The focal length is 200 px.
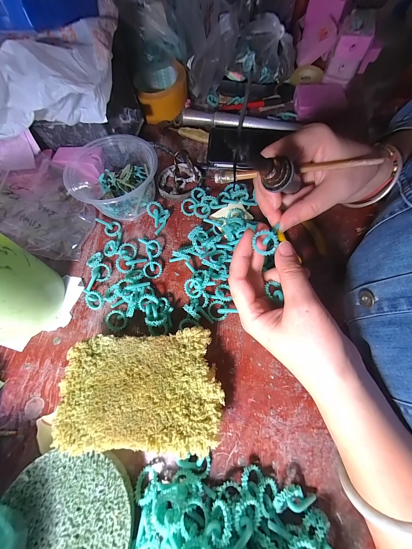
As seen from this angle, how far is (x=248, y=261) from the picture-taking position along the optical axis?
185 mm

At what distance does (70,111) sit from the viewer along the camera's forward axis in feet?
0.797

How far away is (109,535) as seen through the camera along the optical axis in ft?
0.510

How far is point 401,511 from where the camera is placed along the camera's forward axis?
125 millimetres

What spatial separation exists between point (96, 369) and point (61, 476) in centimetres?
8.7

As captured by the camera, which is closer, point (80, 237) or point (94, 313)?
point (94, 313)

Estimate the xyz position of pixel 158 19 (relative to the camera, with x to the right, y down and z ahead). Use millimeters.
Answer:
(-76, -410, 325)

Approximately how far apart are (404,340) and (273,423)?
0.132m

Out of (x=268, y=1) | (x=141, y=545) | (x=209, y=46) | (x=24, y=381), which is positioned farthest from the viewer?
(x=268, y=1)

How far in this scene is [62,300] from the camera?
25.4 cm

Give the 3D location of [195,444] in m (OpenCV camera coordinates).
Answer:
(-0.008, 0.136, 0.162)

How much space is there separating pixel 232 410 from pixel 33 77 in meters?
0.373

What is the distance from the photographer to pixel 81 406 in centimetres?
17.3

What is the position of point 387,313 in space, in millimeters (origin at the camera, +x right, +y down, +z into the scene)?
(149, 32, 166)

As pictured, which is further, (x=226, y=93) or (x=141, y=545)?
(x=226, y=93)

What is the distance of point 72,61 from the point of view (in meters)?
0.214

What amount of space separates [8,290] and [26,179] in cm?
20.4

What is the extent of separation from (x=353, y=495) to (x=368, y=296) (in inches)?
5.89

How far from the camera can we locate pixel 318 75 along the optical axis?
0.407 metres

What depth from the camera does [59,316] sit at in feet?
0.806

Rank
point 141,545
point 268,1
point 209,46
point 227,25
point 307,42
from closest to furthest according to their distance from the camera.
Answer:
point 141,545 → point 227,25 → point 209,46 → point 268,1 → point 307,42

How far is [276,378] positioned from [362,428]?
0.264 ft

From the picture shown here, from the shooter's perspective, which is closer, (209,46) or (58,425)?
(58,425)
